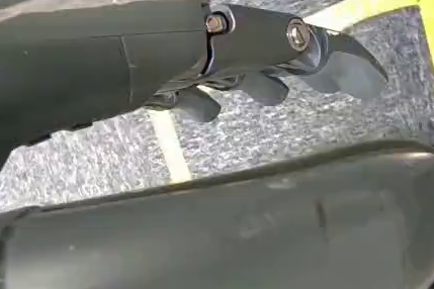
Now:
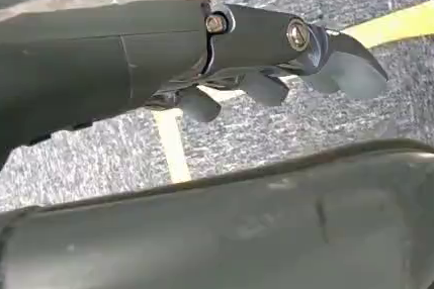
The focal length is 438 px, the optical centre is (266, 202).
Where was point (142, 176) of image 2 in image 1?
[141, 171]
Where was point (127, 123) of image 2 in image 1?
[123, 120]
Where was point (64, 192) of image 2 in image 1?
[67, 194]
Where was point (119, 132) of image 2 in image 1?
[116, 130]
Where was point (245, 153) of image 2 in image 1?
[238, 140]
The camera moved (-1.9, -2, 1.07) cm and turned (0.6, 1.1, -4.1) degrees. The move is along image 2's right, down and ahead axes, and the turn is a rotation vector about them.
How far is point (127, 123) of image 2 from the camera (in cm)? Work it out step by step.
Match in image 1: (123, 120)
Lens distortion: small
Corrected for the turn = (123, 120) rotated by (-0.6, -1.1, 4.1) degrees = (120, 114)
Disparity in y = 114 - 123 = -9 px, too small to triangulate
Depth: about 85.2 cm
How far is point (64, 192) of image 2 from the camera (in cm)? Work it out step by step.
Match in image 1: (67, 194)
Lens distortion: small
Corrected for the turn = (67, 194) rotated by (-0.6, -1.1, 4.1) degrees = (58, 184)
Disparity in y = 184 - 192 = -8 px, too small to triangulate
Depth: about 96.5 cm
